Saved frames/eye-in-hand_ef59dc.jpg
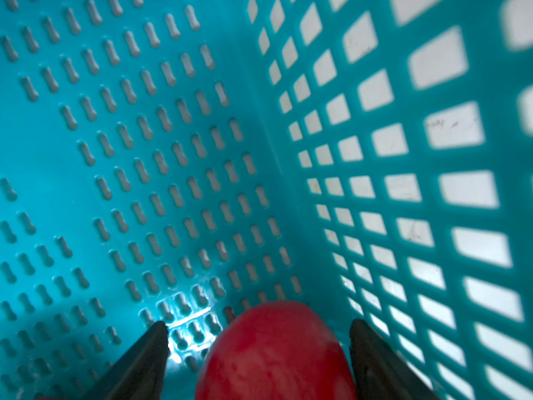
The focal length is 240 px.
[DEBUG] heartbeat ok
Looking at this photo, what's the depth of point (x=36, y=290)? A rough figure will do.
Point (x=36, y=290) sits about 4 inches away.

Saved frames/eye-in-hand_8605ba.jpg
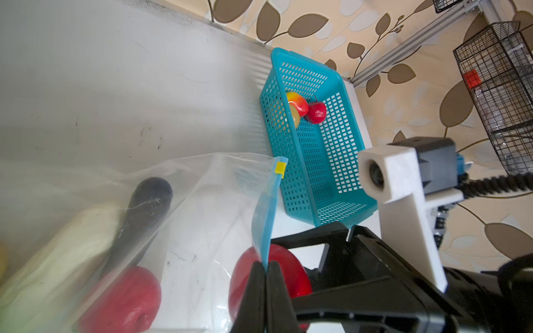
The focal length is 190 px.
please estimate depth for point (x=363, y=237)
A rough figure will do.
Approximately 6 inches.

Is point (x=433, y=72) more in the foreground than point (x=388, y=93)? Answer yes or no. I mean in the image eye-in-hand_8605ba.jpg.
yes

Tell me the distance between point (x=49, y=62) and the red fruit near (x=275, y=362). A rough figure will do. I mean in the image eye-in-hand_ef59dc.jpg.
The distance is about 5 inches.

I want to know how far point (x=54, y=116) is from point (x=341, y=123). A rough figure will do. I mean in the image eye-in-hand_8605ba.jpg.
Approximately 22 inches.

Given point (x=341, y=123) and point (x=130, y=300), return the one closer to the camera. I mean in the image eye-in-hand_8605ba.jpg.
The nearer one is point (x=130, y=300).

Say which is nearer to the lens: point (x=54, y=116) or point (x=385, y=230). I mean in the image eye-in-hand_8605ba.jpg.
It's point (x=385, y=230).

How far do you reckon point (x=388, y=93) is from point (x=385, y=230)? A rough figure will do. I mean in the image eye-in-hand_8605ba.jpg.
Around 33 inches.

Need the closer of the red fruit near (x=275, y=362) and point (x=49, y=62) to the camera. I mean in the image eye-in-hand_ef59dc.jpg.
The red fruit near (x=275, y=362).

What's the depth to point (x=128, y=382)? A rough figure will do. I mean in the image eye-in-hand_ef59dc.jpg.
The depth is 3 inches.

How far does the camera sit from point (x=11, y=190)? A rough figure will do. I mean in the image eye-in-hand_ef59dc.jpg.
Maybe 4 inches.

